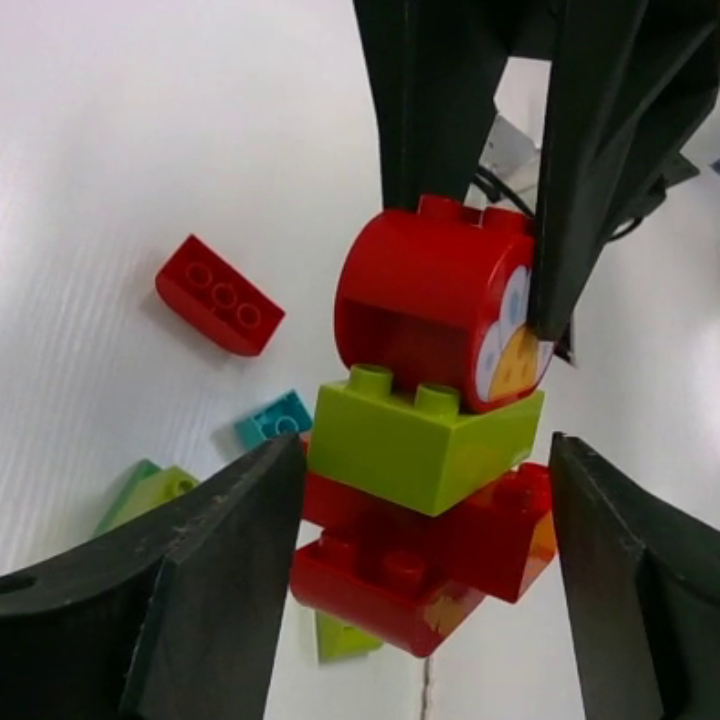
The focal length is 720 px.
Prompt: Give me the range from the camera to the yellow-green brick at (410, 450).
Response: 14.1 cm

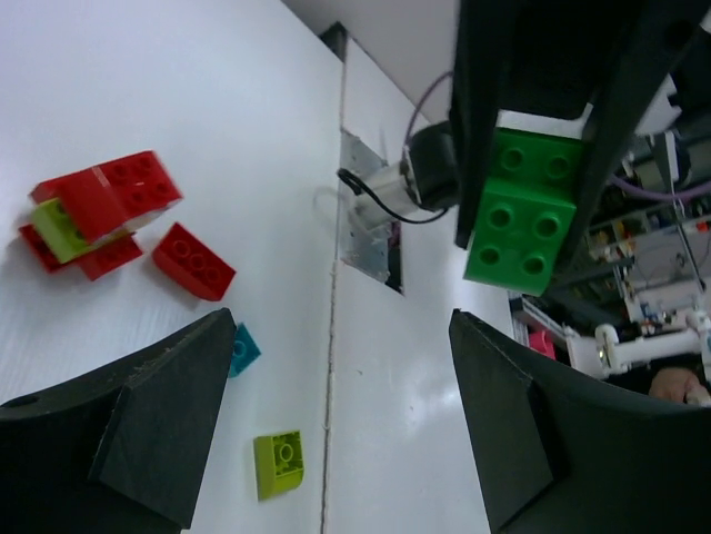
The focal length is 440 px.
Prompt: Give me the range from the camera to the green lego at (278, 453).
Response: 34.5 cm

